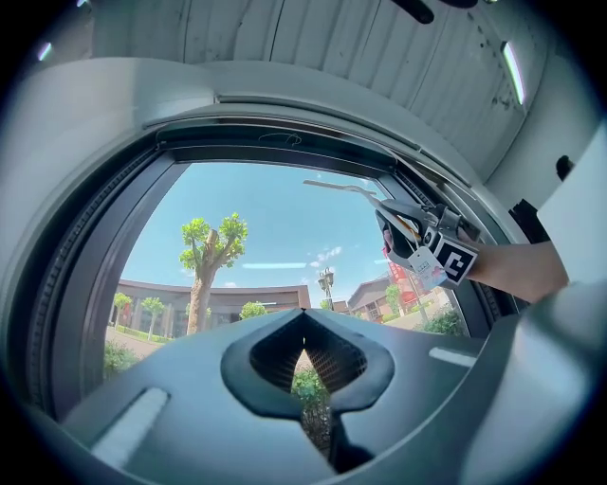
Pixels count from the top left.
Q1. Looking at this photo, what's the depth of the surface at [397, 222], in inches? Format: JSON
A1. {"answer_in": 8.6}

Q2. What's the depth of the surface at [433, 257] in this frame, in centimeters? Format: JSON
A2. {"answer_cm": 14.9}

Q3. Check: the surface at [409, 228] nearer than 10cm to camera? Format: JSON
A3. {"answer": false}

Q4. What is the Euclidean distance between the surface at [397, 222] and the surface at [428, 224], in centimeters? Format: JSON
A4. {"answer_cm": 5.0}

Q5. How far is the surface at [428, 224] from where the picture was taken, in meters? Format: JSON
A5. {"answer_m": 0.188}

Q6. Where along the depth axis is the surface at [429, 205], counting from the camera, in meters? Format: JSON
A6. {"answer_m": 0.330}

